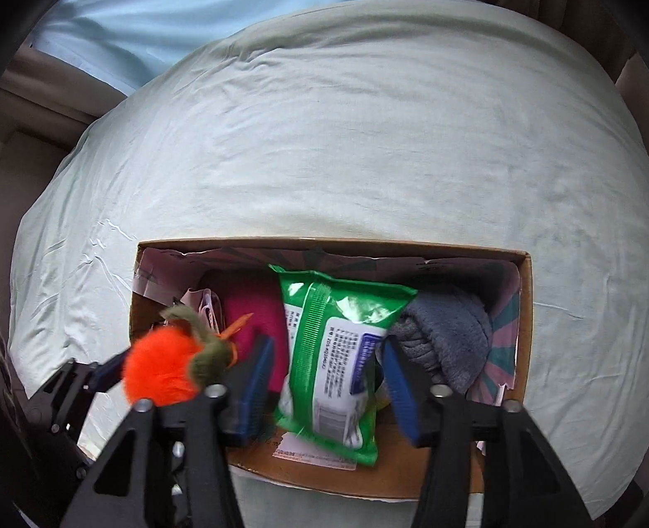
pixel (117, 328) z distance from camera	319 millimetres
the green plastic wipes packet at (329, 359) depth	106 millimetres
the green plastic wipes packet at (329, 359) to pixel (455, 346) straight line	89 millimetres
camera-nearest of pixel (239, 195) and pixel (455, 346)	pixel (455, 346)
